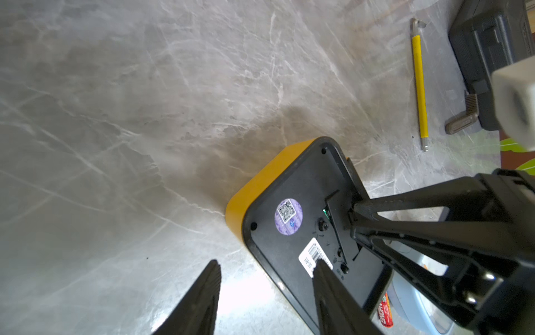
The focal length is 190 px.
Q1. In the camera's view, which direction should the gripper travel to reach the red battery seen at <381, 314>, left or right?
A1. Right.

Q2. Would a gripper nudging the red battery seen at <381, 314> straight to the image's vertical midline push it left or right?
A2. Left.

